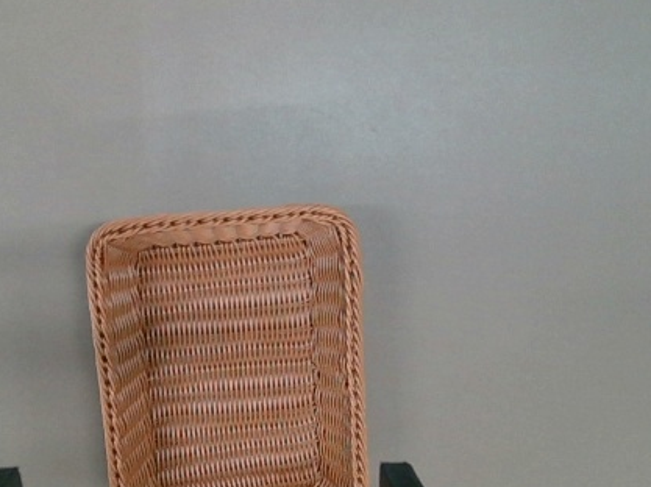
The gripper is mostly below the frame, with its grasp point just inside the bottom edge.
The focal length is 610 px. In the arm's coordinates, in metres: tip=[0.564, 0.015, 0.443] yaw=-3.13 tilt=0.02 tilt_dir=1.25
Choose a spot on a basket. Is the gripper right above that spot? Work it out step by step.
Basket: pixel (227, 314)
Where the gripper would land: (230, 256)
Offset right in the image ~ -0.003 m
Offset up in the image ~ -0.058 m
Image right, in the arm's axes = (cos(yaw), sin(yaw)) = (cos(-3.13), sin(-3.13)) = (-1.000, -0.012)
Image up, in the arm's axes = (-sin(yaw), cos(yaw)) = (0.012, -1.000)
Move = offset right * image right + offset up * image up = -0.003 * (-1.000, -0.012) + (-0.058) * (0.012, -1.000) = (0.002, 0.058) m
Target = tip + move = (0.564, 0.015) + (0.002, 0.058) = (0.566, 0.073) m
Distance to move = sqrt(0.002**2 + 0.058**2) = 0.058 m
Lined up (within 0.02 m)? 0.058 >= 0.02, so no
